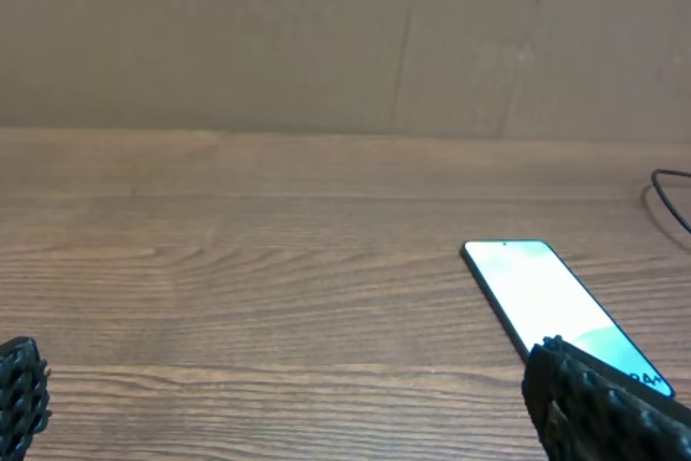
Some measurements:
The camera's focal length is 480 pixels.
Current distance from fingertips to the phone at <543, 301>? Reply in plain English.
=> That's about 12.5 inches.
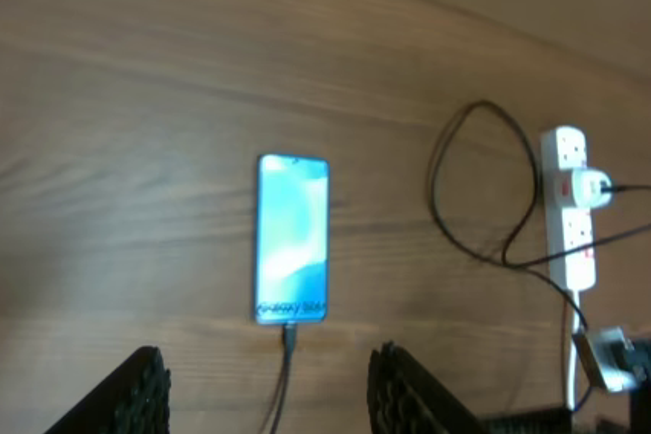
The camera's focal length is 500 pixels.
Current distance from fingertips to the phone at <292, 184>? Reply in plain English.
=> That's about 15.2 inches.
